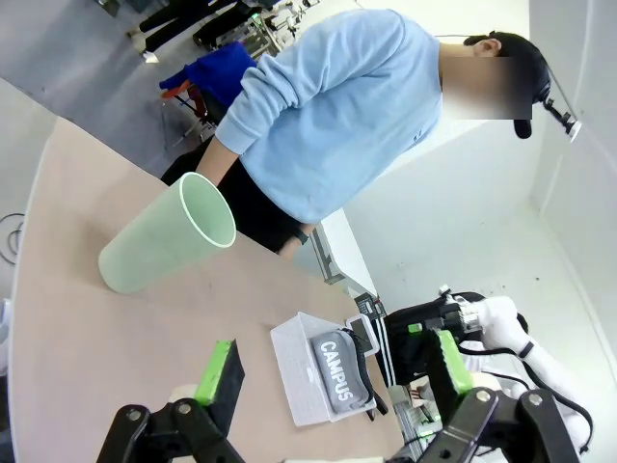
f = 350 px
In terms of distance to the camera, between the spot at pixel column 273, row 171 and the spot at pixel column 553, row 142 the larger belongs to the spot at pixel column 553, row 142.
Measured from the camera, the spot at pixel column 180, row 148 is 2.34 metres away.
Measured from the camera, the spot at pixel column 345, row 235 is 1.90 metres away.
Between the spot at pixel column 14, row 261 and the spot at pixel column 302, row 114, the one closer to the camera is the spot at pixel column 14, row 261.
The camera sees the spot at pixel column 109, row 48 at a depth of 1.89 metres.
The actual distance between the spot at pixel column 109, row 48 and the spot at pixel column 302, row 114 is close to 2.17 metres.
